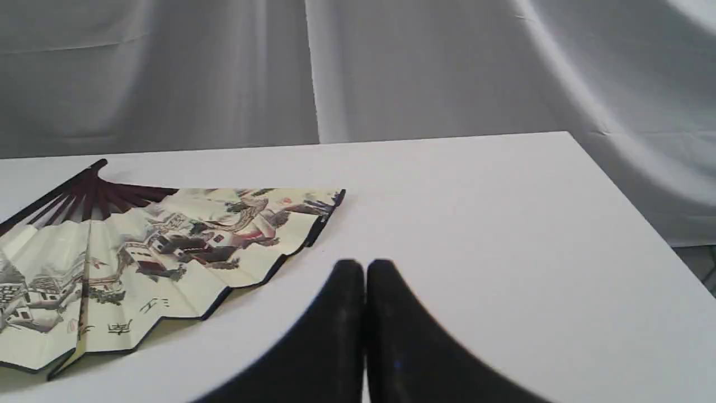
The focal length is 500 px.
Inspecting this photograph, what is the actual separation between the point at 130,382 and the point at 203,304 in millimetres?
74

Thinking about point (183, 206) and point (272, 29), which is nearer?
point (183, 206)

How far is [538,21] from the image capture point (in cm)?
83.4

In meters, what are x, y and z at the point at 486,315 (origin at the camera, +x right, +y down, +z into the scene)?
(0.095, 0.099, 0.383)

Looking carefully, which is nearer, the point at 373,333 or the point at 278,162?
the point at 373,333

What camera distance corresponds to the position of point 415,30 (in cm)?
82.9

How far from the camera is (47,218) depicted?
50.5cm

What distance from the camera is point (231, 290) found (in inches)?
16.05

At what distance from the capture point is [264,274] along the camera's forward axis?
42.3 cm

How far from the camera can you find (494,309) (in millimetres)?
389

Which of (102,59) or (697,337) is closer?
(697,337)

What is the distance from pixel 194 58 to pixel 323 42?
0.213m

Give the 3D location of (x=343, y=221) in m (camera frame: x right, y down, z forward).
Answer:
(-0.018, 0.037, 0.506)

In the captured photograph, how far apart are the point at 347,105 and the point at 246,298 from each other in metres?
0.527

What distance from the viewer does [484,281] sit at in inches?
16.43

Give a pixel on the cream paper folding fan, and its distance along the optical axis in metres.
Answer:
(168, 251), 0.452 metres

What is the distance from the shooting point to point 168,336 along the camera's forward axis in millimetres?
373

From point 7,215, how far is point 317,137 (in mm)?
489
